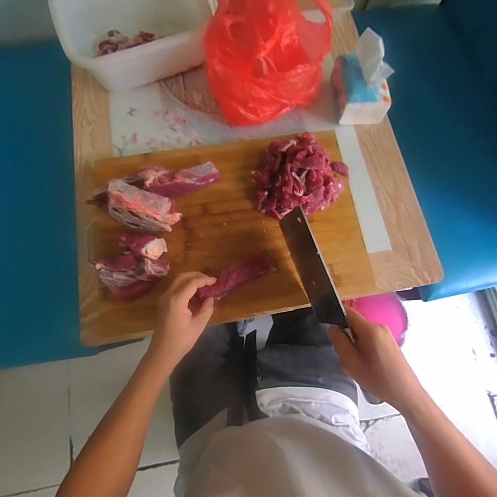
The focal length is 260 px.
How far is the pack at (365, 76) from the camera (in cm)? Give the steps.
Edge pixels: (367, 27), (367, 124)
Real size ~ 20.1 cm
Size in the image = 124 - 27 = 97 px
Depth = focal length * real size / size in the image = 260 * 20.1 / 97 = 53.9 cm
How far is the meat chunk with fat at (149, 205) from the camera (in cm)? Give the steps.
Edge pixels: (106, 188), (181, 218)
Real size ~ 14.1 cm
Size in the image = sqrt((181 - 106)**2 + (218 - 188)**2) = 81 px
Depth = focal length * real size / size in the image = 260 * 14.1 / 81 = 45.3 cm
